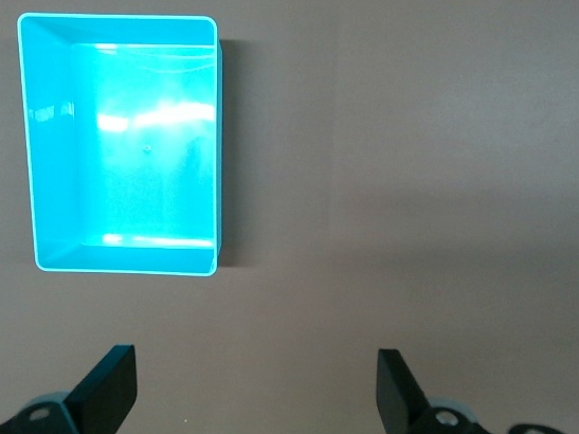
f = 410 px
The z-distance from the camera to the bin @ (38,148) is 20 inches.
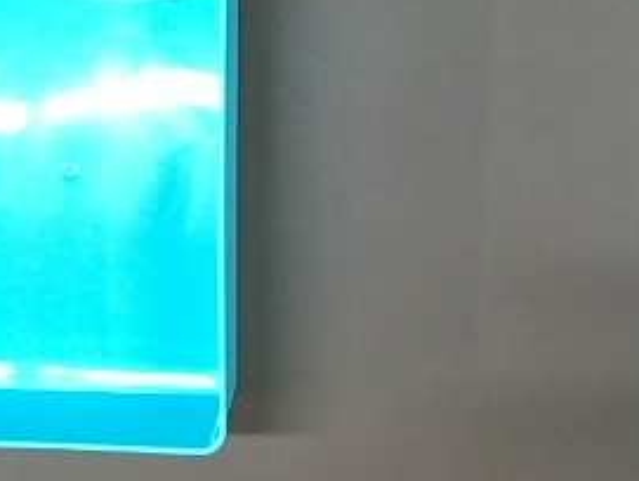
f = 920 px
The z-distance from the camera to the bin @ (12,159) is 24 inches.
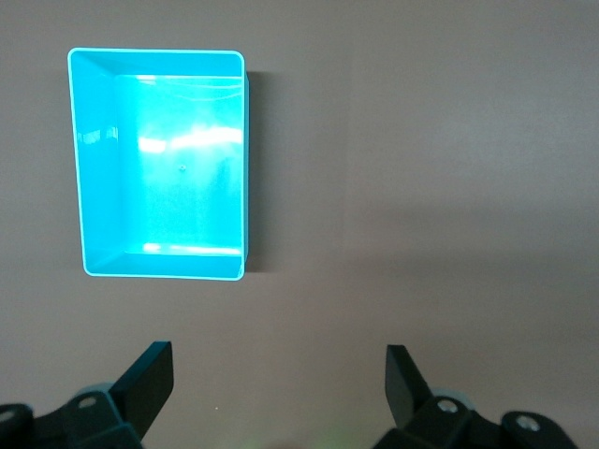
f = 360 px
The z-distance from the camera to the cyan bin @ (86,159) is 20 inches.
